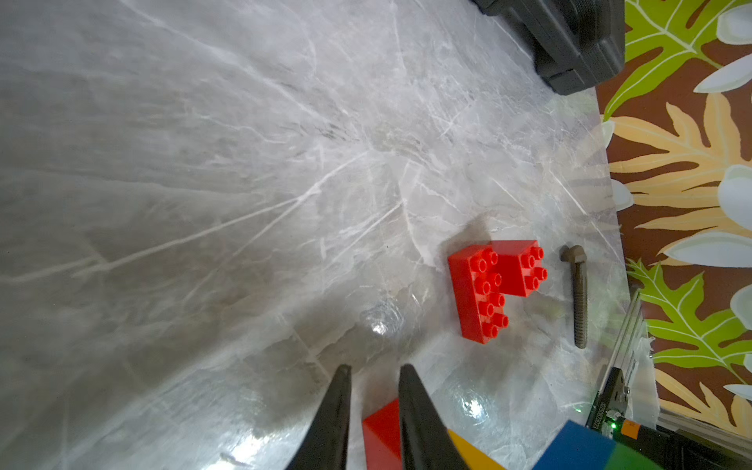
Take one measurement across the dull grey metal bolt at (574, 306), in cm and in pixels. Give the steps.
Physical size ~ 12.3 cm
Opposite edges: (573, 246), (575, 345)
Size in pixels = sqrt((575 - 573)**2 + (345 - 246)**2) = 99 px
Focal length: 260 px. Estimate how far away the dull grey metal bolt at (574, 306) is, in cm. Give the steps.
Distance from the camera = focal length * physical size / size in pixels = 260 * 12.3 / 99 = 32.3 cm
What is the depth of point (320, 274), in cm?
14.3
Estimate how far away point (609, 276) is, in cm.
43.4
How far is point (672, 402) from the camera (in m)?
0.565
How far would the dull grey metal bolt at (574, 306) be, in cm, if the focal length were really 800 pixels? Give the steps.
Distance from the camera = focal length * physical size / size in pixels = 800 * 12.3 / 99 = 99.4 cm
